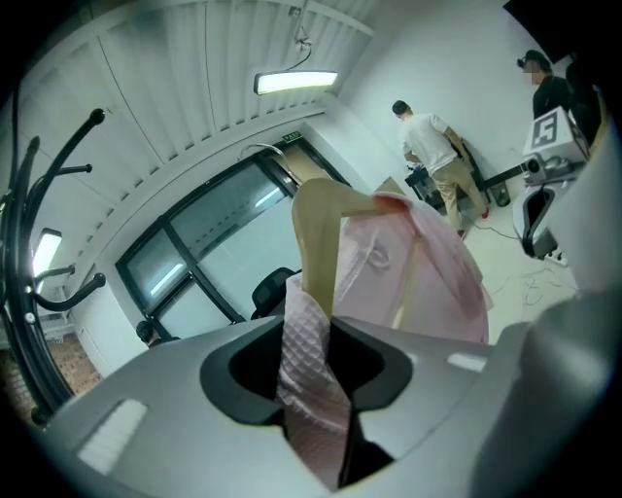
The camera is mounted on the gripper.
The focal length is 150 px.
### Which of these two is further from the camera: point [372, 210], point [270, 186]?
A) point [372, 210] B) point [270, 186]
B

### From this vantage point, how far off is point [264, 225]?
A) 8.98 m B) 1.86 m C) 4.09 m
B

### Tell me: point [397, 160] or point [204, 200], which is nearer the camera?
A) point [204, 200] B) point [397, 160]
A

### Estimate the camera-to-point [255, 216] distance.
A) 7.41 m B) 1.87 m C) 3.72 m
B

